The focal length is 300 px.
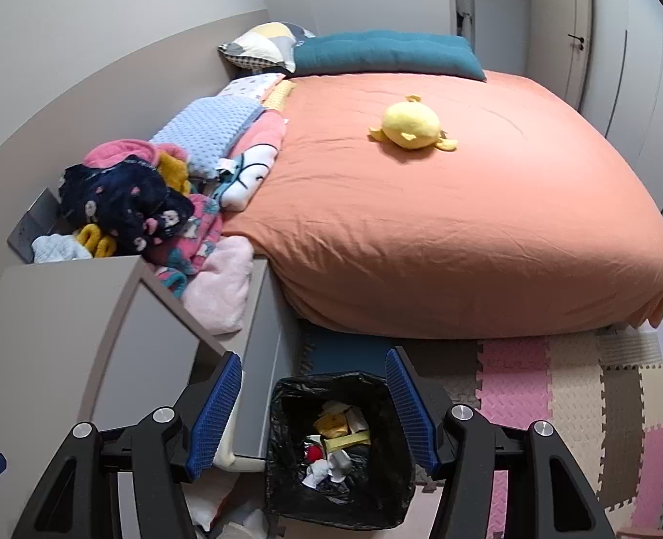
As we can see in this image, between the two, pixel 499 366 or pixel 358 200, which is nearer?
pixel 358 200

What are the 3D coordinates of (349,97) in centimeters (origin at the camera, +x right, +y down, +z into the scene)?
(8.9, -74.8, 113.6)

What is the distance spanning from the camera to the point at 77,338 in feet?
0.711

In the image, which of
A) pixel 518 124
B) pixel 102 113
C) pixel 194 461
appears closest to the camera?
pixel 194 461

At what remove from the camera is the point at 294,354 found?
903 mm

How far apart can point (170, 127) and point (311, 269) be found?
0.627 meters

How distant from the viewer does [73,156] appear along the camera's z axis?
51.9 cm

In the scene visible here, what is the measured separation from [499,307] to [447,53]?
1440 mm

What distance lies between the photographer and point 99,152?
48.5 centimetres

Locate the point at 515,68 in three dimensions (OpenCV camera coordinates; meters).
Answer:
(2.198, -2.369, 2.383)

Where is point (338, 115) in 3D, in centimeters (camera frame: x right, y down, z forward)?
(3.4, -58.6, 102.2)

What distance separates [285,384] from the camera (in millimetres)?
689

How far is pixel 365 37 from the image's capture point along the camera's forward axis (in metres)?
1.348

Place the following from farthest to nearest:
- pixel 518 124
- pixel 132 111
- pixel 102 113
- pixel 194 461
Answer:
pixel 518 124 > pixel 132 111 > pixel 102 113 > pixel 194 461

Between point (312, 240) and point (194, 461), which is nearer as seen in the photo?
point (194, 461)

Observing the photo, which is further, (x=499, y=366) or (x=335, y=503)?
(x=499, y=366)

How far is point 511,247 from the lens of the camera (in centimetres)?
61.5

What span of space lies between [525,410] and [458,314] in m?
0.435

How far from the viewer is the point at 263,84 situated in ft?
3.785

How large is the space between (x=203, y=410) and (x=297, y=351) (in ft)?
2.944

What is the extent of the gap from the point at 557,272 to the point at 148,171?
0.965 metres

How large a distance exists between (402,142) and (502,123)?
0.536 m

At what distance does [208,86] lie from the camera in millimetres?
1157
